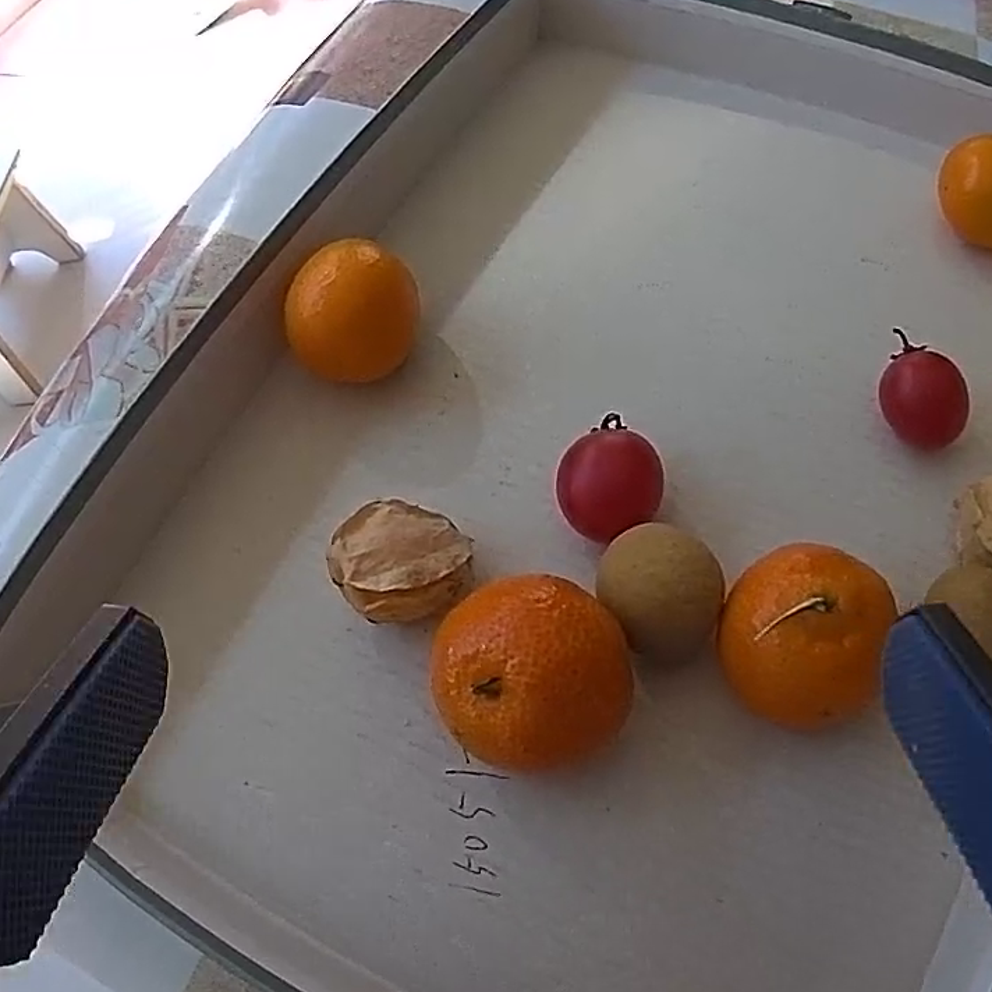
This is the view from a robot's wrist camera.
If the mandarin seen at (x=810, y=616) tows the smooth orange seen at (x=531, y=680) behind it, which way is the pair heading in the image, right or left? Return JSON.
=> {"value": "right"}
Which edge of the photo, left or right, is the mandarin seen at (x=810, y=616) farther from? Return JSON.
=> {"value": "left"}
